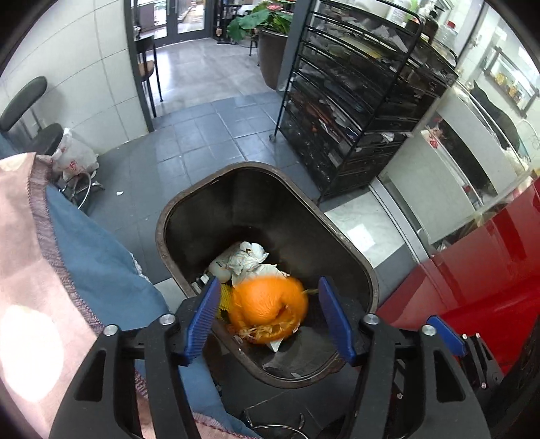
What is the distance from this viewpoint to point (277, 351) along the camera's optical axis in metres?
0.350

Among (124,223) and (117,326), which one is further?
(124,223)

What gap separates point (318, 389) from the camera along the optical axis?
592mm

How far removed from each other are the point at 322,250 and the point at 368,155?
57.0 centimetres

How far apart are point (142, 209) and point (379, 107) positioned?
98.1cm

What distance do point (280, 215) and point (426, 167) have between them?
85.3cm

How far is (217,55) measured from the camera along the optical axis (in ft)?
6.599

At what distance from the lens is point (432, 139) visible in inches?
27.16

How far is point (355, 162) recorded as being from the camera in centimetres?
71.6

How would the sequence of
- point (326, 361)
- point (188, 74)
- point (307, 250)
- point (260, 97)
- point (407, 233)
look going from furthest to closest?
point (188, 74), point (260, 97), point (407, 233), point (307, 250), point (326, 361)

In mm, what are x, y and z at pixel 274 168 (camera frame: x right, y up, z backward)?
(6, 88, -308)

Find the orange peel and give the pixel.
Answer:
[267,306]

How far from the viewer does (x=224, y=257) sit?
0.485 metres

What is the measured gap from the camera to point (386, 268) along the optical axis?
0.847 meters

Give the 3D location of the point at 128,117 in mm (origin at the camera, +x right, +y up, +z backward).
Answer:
(-790, 600, -826)

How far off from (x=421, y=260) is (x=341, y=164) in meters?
0.680

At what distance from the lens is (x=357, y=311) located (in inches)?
3.27

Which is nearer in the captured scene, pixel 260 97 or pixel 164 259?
pixel 164 259

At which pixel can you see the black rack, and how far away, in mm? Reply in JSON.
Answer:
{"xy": [354, 111], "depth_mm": 565}
